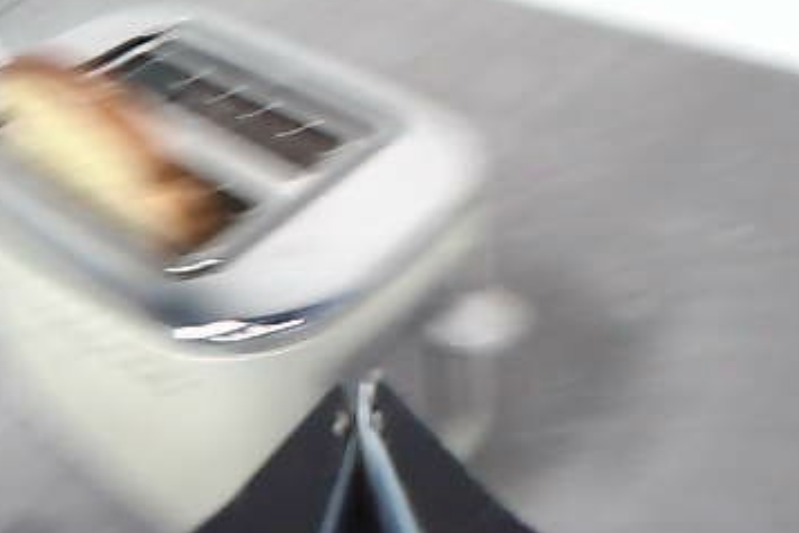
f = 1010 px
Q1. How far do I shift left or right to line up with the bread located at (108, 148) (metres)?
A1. From here, 0.098 m left.

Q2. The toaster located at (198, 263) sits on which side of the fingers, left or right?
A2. I'd say left.

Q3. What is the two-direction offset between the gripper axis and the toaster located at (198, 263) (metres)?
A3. Shift 0.060 m left and 0.079 m down.

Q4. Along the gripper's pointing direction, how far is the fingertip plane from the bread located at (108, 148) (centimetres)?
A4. 26.9 cm or so.

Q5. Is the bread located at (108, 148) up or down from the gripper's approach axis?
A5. It's down in the gripper's frame.

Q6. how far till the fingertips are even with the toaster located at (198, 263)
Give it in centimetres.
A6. Still 23.5 cm.

